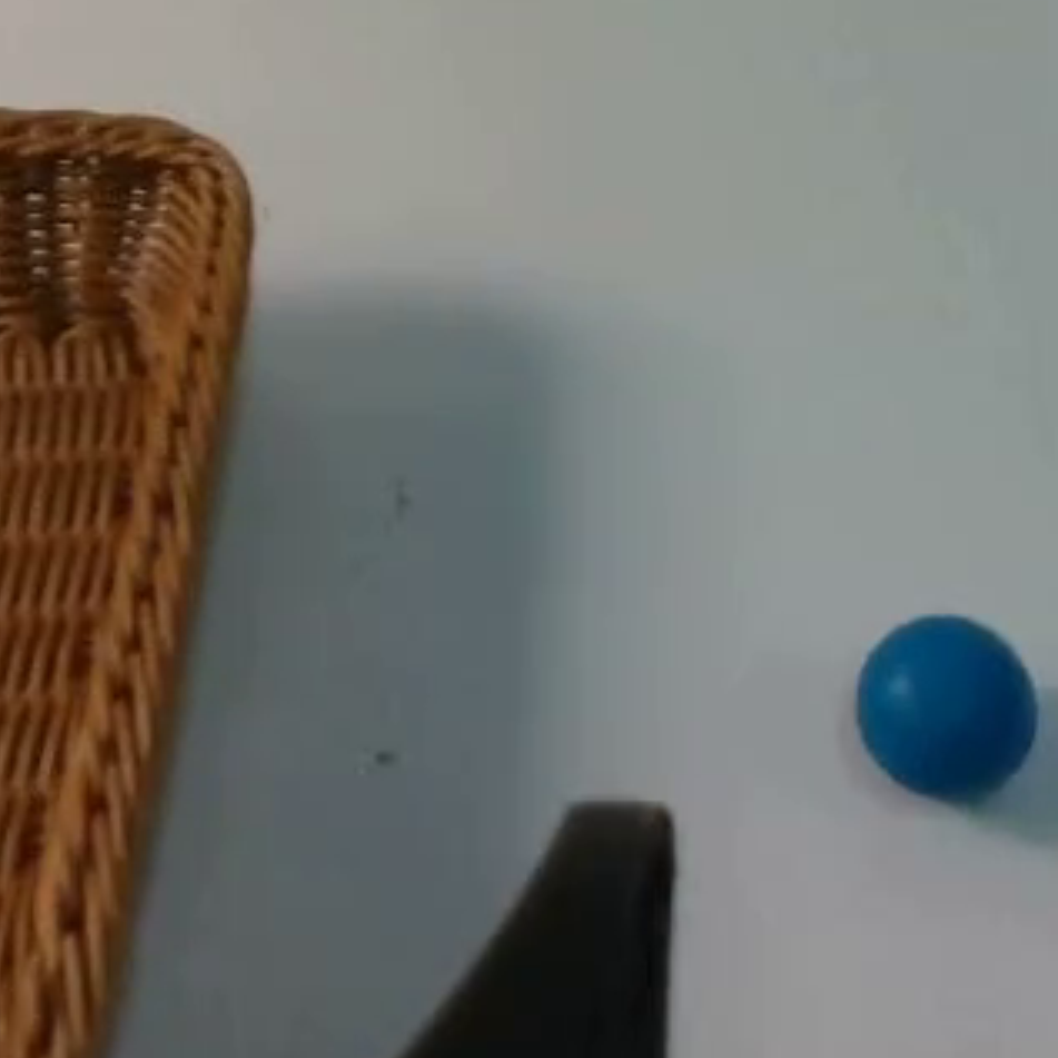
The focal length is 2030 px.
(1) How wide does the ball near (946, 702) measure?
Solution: Close to 4.2 centimeters.
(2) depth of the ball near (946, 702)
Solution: 46.4 centimeters or so.
